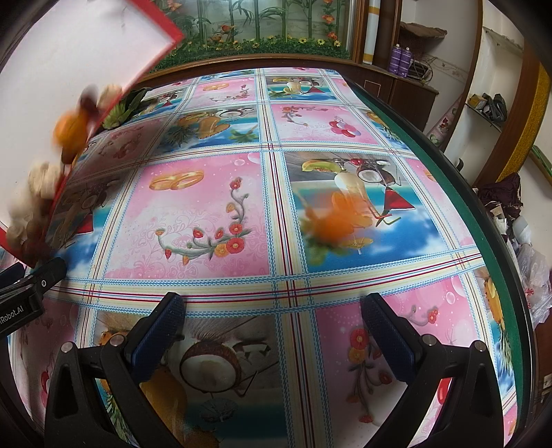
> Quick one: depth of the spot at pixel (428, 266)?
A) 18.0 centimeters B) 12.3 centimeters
B)
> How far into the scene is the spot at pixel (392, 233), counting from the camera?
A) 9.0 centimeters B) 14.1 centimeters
B)
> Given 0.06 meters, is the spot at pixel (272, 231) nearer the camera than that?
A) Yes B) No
B)
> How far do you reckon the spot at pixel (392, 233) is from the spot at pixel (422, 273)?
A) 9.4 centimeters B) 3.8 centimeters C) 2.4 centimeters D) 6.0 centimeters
B)
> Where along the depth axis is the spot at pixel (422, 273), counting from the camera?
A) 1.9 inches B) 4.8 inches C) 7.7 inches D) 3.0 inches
B)
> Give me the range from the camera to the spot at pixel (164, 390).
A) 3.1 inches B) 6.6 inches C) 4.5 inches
A)
